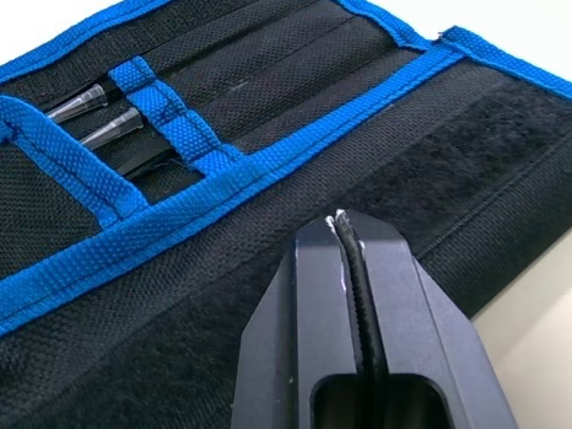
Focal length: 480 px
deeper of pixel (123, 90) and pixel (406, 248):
pixel (123, 90)
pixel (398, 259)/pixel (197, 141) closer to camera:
pixel (398, 259)
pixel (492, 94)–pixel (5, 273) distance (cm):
13
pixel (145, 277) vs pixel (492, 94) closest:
pixel (145, 277)
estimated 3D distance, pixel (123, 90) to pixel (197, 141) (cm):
3
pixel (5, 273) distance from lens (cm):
12
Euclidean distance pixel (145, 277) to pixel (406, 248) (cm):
5
